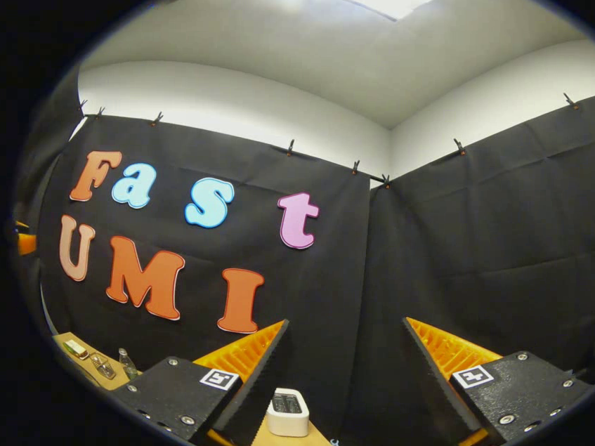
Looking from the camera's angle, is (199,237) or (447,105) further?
(447,105)

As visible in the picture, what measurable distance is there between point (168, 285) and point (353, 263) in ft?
2.773

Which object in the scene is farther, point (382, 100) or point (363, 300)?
point (382, 100)

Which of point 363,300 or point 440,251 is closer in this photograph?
point 440,251

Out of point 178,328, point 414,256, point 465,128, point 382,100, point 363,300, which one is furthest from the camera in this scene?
point 382,100

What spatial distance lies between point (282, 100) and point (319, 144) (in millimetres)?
700

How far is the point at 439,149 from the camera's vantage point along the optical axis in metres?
1.475

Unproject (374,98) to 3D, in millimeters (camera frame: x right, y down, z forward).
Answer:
(760, -1545, 1997)

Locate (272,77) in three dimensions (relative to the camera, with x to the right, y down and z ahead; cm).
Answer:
(-38.6, -185.4, 206.9)

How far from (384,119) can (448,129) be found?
3.469 ft

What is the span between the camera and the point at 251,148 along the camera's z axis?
1094mm

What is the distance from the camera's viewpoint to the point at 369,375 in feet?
2.560

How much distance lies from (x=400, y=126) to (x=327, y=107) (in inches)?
34.25

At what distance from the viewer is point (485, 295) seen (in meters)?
0.511

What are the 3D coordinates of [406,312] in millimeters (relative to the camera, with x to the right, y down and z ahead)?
(441, 439, 801)

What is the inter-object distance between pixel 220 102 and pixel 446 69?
2162 mm

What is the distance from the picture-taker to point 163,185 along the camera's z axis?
89.1cm

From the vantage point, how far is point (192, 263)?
83.4 cm

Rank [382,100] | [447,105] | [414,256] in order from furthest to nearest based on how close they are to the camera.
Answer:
[382,100] > [447,105] > [414,256]

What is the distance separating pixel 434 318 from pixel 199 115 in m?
2.452

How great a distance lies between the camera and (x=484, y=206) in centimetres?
62.5

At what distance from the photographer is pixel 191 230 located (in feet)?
2.858

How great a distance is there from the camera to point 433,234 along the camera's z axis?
827 millimetres
